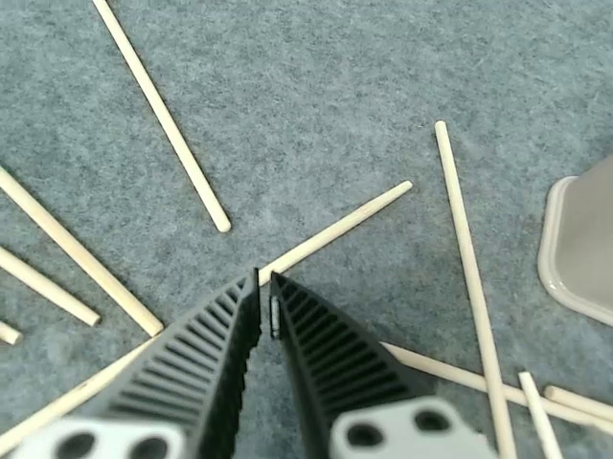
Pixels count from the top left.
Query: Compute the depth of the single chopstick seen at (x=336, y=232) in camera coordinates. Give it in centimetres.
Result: 17.4 centimetres
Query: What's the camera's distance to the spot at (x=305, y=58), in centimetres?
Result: 21.2 centimetres
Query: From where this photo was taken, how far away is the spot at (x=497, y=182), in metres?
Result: 0.198 metres
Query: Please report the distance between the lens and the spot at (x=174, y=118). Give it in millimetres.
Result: 189 millimetres
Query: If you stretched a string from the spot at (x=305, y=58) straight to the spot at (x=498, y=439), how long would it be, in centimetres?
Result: 18.2 centimetres
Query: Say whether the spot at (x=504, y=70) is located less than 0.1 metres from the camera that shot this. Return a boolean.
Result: False
